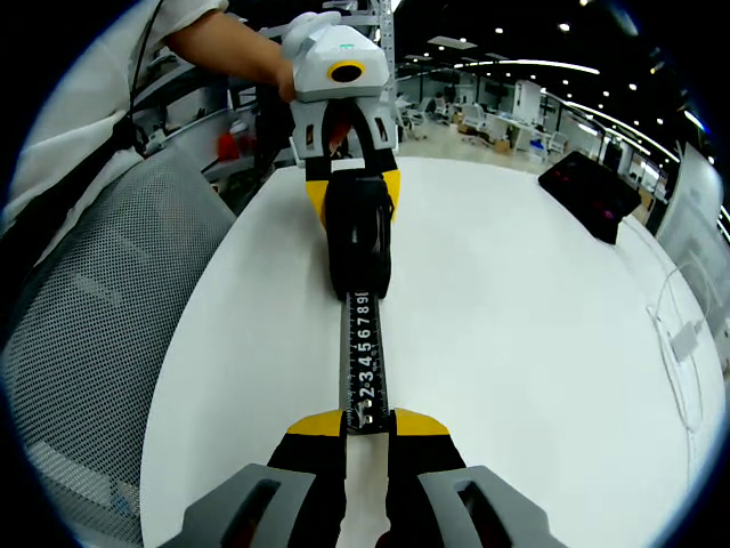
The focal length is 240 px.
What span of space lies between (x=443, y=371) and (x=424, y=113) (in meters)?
5.271

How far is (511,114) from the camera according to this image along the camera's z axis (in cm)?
321.1

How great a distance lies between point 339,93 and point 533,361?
0.267m

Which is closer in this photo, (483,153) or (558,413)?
(558,413)

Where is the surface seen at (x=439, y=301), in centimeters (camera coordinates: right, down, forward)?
(5.5, 0.9, 18.1)

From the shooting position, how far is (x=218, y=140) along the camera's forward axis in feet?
2.687

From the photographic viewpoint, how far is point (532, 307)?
17.5 centimetres

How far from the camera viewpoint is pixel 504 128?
286.3 centimetres

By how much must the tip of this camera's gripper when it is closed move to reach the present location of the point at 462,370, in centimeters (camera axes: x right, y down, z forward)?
(5.7, -1.0, 1.7)

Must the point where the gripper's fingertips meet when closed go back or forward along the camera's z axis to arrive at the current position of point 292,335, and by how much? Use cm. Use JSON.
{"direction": "forward", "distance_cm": 3.7}

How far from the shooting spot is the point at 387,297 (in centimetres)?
18.5

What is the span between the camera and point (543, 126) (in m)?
3.112

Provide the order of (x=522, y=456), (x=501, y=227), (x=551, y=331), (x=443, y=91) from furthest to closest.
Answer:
1. (x=443, y=91)
2. (x=501, y=227)
3. (x=551, y=331)
4. (x=522, y=456)

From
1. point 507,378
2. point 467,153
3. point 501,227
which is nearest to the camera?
point 507,378

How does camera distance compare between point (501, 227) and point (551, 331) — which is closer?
point (551, 331)

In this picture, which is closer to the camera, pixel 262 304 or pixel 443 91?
pixel 262 304

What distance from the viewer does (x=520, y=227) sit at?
0.857 ft

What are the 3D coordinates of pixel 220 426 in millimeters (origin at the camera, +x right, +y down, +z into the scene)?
(-93, 86, 114)

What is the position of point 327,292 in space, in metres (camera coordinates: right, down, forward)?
(-0.032, 0.002, 0.189)

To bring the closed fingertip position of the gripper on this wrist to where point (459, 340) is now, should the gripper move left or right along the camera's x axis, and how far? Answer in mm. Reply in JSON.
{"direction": "right", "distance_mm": 59}

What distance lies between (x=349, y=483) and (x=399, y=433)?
2.13 inches

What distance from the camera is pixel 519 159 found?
2845 millimetres

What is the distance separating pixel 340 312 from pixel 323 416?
0.301 ft

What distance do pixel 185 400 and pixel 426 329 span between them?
0.600ft

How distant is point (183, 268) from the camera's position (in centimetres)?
22.0

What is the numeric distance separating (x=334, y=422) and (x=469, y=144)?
13.641 feet

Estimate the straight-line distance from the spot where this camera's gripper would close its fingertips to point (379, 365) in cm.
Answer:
2.0
